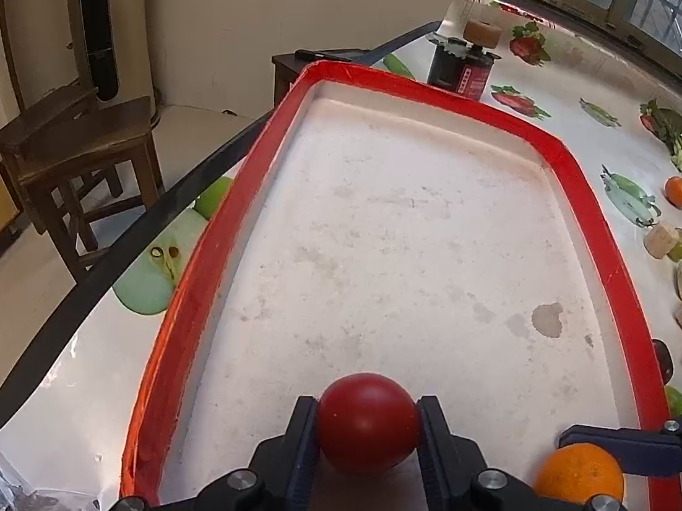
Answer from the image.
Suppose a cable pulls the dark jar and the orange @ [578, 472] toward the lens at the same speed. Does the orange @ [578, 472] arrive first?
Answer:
yes
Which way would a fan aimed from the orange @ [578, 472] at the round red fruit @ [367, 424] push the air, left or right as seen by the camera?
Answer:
left
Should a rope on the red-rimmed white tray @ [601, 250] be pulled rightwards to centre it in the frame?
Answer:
no
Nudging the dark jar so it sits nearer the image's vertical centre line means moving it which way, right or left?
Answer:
left
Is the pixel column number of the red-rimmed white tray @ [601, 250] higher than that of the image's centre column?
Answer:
yes
